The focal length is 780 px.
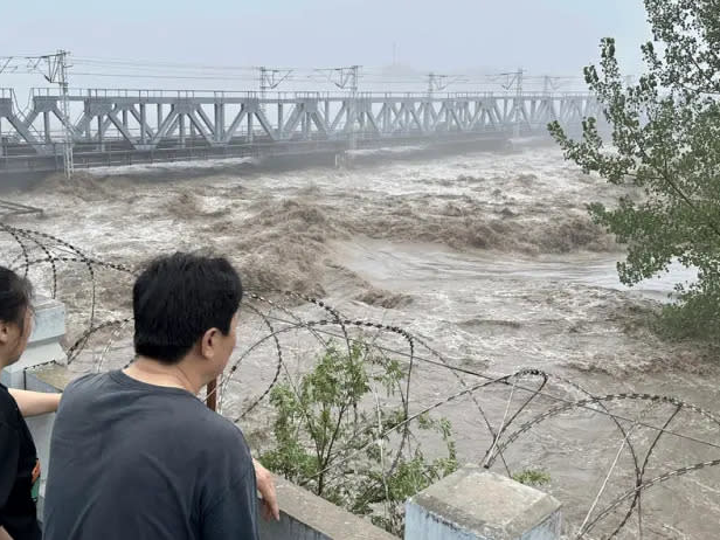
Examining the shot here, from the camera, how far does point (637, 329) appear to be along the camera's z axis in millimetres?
16803

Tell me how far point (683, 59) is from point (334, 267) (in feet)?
34.2

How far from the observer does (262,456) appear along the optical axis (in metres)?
5.40

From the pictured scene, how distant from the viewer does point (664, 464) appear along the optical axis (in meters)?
10.8

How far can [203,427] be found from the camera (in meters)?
2.03

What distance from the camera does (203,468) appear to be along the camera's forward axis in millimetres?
2000

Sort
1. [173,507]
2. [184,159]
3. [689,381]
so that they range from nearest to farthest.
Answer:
[173,507]
[689,381]
[184,159]

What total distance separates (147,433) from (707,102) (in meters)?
13.7

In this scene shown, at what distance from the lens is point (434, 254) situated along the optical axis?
24789 mm

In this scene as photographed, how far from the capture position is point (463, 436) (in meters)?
11.5

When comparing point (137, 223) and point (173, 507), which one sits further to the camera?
point (137, 223)

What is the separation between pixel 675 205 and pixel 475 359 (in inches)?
177

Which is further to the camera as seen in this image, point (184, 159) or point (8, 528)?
point (184, 159)

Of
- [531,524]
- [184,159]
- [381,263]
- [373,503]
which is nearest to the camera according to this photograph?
[531,524]

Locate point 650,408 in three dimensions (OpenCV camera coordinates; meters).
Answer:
(4.55, 2.17, 12.45)

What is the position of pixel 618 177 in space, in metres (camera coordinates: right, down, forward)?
(4.64, -1.67, 14.22)

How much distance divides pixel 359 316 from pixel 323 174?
28.9 metres

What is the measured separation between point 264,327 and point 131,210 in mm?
15769

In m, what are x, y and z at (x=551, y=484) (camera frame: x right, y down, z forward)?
(2.45, 2.75, 10.14)

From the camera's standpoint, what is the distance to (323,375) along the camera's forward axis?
542cm

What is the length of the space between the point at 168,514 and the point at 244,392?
10860mm

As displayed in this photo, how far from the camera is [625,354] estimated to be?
15302 mm
